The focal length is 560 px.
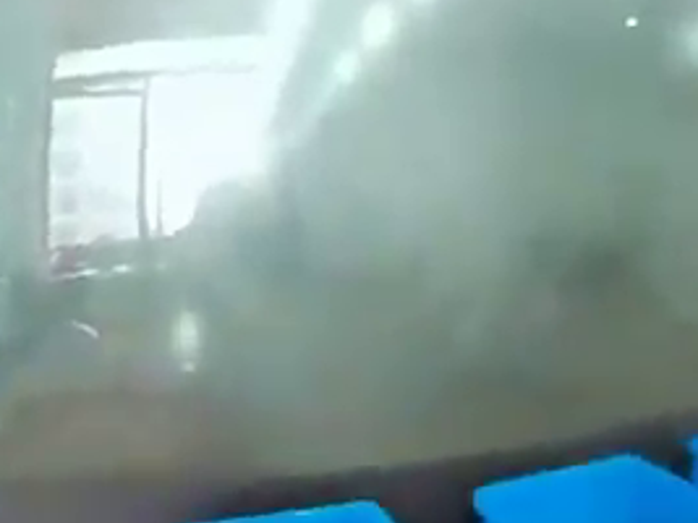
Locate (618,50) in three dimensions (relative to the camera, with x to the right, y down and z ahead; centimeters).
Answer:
(23.9, -21.2, 45.7)

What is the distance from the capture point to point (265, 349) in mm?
415

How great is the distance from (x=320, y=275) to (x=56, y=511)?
0.279 meters

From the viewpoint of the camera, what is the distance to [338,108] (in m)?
0.412

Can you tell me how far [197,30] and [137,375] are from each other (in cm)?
26.0

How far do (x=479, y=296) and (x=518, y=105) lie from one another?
0.166 m

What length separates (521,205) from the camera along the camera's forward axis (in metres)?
0.448

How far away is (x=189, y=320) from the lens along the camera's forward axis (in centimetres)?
40.1

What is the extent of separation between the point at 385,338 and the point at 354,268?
2.42 inches

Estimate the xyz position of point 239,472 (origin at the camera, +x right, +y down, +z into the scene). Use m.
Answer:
(-0.092, 0.163, 0.416)

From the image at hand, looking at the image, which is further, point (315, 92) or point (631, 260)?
point (631, 260)

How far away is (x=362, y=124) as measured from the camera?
0.416m

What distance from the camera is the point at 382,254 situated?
1.404ft

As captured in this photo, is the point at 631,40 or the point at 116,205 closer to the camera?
the point at 116,205

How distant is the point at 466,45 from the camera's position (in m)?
0.428

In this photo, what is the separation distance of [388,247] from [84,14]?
0.308m

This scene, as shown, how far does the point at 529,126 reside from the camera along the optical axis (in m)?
0.444

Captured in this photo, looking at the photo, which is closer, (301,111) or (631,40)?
(301,111)

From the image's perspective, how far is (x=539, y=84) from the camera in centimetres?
44.3

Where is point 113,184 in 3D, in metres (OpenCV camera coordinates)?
(-0.173, -0.063, 0.383)

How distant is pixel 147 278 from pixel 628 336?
429mm
